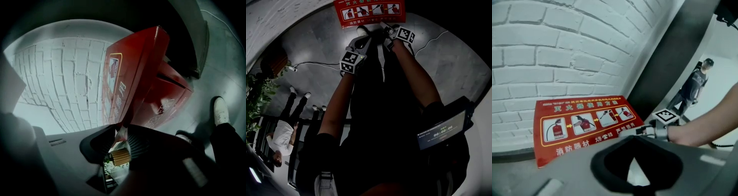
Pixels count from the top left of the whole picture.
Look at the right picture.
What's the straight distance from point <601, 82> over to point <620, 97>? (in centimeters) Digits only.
12.2
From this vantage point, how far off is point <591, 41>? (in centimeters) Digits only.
22.8
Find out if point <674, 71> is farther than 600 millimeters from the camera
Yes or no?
No.
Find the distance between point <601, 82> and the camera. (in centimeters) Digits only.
36.0
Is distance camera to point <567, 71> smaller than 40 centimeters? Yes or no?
Yes.
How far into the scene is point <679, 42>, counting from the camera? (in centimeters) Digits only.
24.4
